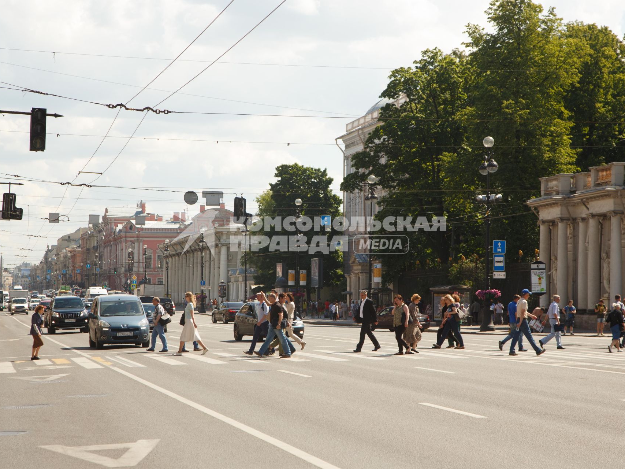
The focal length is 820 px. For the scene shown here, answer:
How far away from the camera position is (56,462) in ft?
26.3

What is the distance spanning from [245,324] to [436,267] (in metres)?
26.5

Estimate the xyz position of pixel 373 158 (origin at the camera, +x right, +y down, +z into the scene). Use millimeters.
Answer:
(4098, -5123, 55411)

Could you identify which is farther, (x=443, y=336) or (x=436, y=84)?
(x=436, y=84)

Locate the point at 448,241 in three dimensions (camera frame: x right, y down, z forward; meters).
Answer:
(9.26, 0.49, 55.89)

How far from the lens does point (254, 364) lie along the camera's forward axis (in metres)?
20.0

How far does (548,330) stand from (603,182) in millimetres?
7782

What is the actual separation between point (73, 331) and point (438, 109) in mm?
26494

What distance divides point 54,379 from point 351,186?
138 feet

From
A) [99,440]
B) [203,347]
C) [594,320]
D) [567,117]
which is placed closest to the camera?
[99,440]

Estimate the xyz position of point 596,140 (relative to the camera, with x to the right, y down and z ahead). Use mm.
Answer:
(17278, -5719, 50144)

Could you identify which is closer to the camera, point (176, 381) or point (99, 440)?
point (99, 440)

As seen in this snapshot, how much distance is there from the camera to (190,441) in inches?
355

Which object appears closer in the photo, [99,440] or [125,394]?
[99,440]

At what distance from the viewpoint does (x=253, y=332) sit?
2962cm

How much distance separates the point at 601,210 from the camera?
40.4 meters

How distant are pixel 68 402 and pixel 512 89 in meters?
37.0

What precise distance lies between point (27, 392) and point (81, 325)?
1040 inches

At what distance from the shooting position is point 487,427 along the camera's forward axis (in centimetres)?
993

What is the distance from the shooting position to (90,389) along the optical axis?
14437mm

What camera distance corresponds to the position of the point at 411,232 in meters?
55.3

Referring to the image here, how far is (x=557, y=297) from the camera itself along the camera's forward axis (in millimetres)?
26237

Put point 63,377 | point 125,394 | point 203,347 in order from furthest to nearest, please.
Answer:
point 203,347 > point 63,377 > point 125,394
